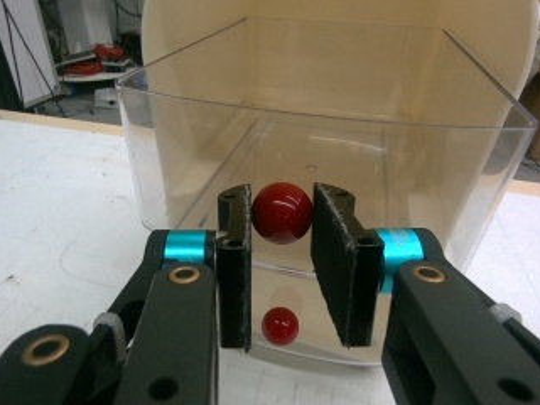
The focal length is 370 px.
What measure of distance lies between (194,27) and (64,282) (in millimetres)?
196

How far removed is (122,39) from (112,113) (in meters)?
0.926

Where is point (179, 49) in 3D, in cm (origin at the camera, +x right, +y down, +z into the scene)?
(-4.0, -6.8, 16.1)

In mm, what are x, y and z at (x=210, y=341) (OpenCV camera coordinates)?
(-9, 20, 52)

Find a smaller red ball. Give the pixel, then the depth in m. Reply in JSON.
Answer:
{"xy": [279, 326], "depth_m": 0.165}

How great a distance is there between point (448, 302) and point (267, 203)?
0.200 ft

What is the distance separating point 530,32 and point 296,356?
7.28 inches

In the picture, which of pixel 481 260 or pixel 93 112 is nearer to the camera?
pixel 481 260

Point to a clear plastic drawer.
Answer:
(166, 142)

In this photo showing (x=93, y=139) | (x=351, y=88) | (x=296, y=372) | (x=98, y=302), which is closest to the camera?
(x=296, y=372)

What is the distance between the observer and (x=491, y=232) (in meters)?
0.331

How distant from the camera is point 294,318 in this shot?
169 mm

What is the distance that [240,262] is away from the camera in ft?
0.257

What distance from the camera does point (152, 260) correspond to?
0.080 meters

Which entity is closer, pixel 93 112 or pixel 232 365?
pixel 232 365

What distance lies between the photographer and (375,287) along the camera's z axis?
0.265 feet

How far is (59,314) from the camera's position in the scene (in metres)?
0.229

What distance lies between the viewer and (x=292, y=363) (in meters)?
0.213

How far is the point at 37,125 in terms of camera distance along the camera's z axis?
1.591 ft
